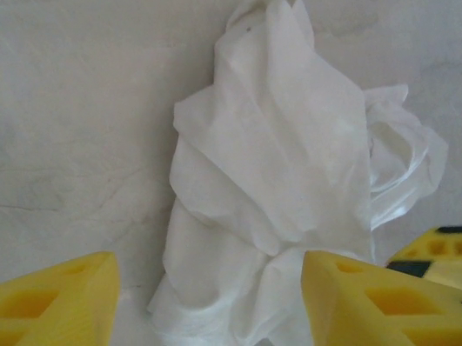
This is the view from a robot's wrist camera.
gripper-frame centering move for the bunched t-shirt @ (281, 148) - right by 4.6 centimetres / down by 2.7 centimetres
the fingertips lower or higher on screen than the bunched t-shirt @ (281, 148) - lower
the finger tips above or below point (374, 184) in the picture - below
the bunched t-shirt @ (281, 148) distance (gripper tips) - 13.5 centimetres
